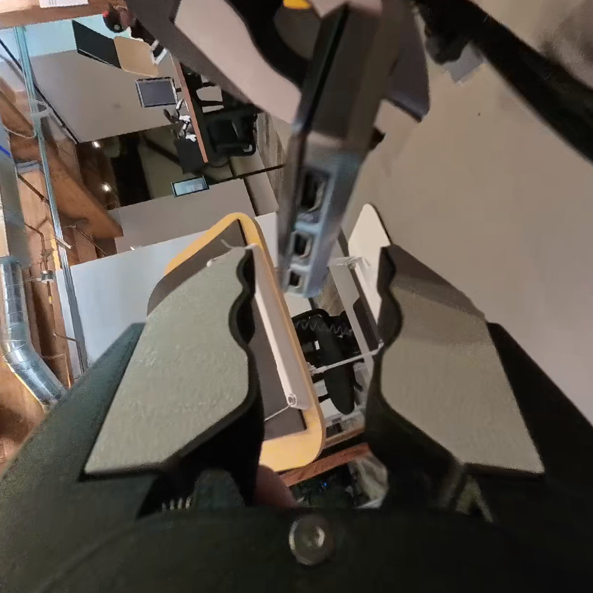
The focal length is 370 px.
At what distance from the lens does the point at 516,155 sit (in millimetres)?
230

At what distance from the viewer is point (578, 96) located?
0.163 metres

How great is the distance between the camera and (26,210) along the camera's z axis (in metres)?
4.912

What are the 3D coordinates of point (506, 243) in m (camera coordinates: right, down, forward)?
(0.157, -0.041, 0.264)

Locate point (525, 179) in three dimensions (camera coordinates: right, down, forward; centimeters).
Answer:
(15.0, -7.8, 22.9)

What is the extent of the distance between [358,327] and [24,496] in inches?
27.16

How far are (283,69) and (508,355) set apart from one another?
128mm

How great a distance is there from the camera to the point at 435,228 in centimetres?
34.9

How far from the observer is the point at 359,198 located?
51.4 centimetres

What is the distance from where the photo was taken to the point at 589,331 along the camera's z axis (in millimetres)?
221

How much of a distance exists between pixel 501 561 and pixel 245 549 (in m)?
0.033

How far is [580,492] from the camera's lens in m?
0.056

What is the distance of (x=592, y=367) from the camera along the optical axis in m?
0.227

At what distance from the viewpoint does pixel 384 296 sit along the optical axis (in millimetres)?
101

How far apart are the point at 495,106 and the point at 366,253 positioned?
319 mm

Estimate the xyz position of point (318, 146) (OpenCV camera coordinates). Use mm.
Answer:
(5, -33, 78)
